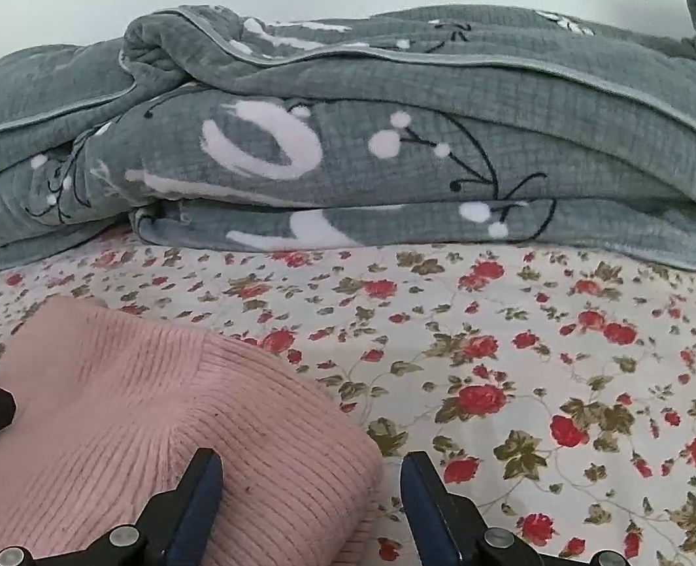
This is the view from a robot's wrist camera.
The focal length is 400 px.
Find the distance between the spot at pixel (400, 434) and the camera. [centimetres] It's 16.0 centimetres away.
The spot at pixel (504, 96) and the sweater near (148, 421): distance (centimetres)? Straight line: 28.4 centimetres.
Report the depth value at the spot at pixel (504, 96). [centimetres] That's 24.7 centimetres.
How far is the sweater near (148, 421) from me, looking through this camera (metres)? Around 0.122 metres.
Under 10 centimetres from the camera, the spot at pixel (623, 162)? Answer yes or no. no
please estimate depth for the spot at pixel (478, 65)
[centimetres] Around 25.2 centimetres.
